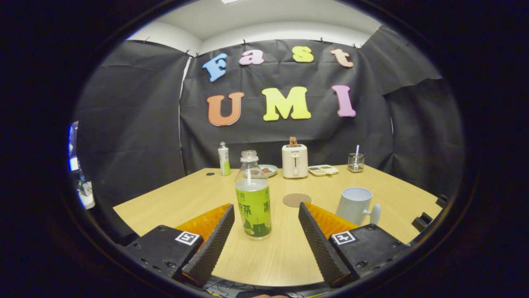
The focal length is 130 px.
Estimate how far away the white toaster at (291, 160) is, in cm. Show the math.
Actual size ≈ 12.1 cm
Edge pixels: (282, 161), (307, 160)
Size in the image = √((307 - 282)² + (161 - 160)²) = 25 px
Distance from the camera = focal length × actual size / size in the image = 130 × 12.1 / 25 = 62.9 cm
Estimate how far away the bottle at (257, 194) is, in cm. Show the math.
Actual size ≈ 5.4 cm
Edge pixels: (236, 196), (269, 194)
Size in the image = √((269 - 236)² + (196 - 194)²) = 33 px
Distance from the camera = focal length × actual size / size in the image = 130 × 5.4 / 33 = 21.3 cm
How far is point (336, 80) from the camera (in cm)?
83.1
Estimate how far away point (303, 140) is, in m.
0.89
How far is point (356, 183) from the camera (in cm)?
45.7
